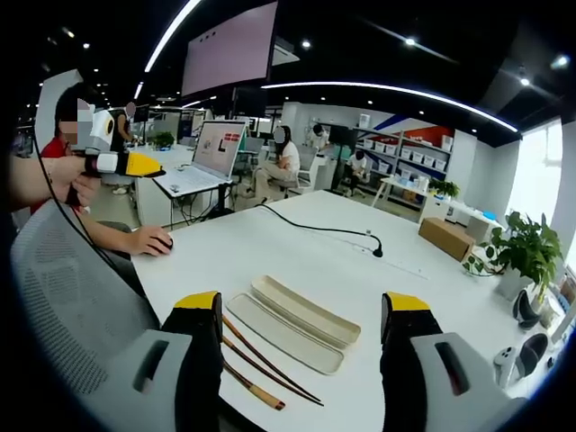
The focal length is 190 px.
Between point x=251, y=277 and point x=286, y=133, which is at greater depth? Point x=286, y=133.
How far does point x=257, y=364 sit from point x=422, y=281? 52cm.
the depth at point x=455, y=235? 64cm.
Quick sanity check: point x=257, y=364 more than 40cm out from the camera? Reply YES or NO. NO.
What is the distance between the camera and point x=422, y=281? 47cm.
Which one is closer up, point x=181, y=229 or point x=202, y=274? Point x=202, y=274.
